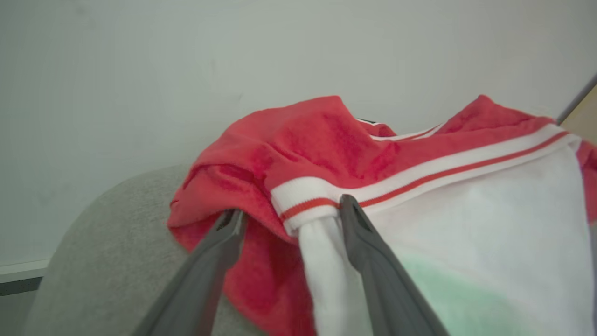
### Tell me the distance between the camera and point column 528, row 20. Report lengths in cm. A rough figure will do. Answer in a sentence.
That's 37 cm.

### Please compute the straight-line distance between point column 413, row 52 and point column 528, row 20. Report lengths in cm. A rough figure will do. Answer in a sentence.
They're about 26 cm apart.

### Does point column 413, row 52 appear deeper in the image than point column 135, row 91? Answer yes or no.
yes

### Point column 369, row 110 is how far from the camera (cm)? A rough figure will do. Answer in a sentence.
Point column 369, row 110 sits about 39 cm away.

### How far away does point column 411, row 23 sit from the point where this was shot (cm)? A rough figure will do. Tell me briefly.
Approximately 31 cm.

### How far does point column 371, row 32 lie from the point of view of this shot (cm)? A rough figure will do. Tell me briefly.
About 30 cm from the camera.

